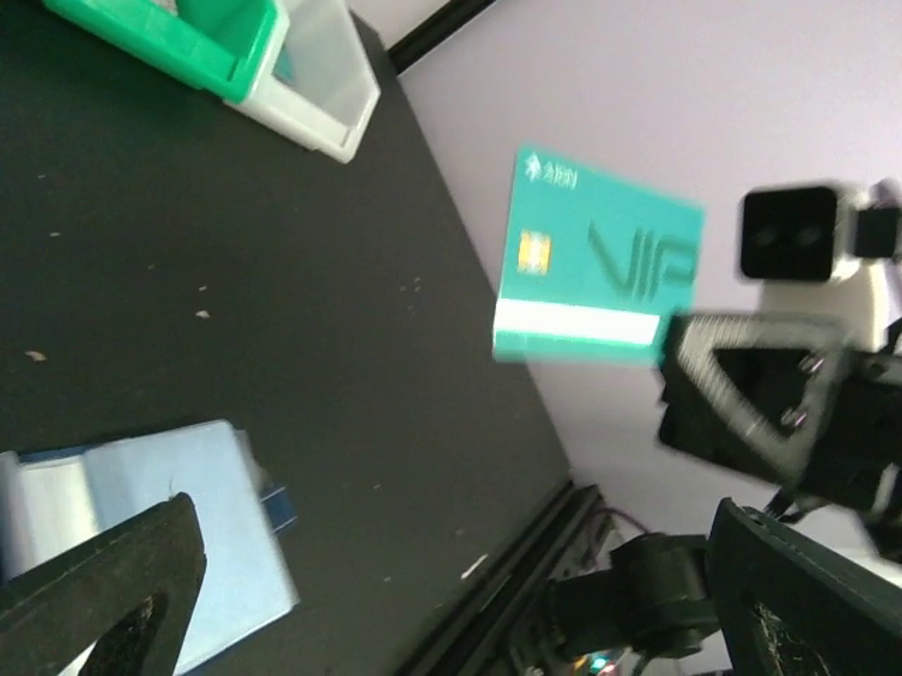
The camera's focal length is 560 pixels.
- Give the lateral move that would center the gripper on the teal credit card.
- 4.1cm to the right
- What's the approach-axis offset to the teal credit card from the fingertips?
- About 8.4cm
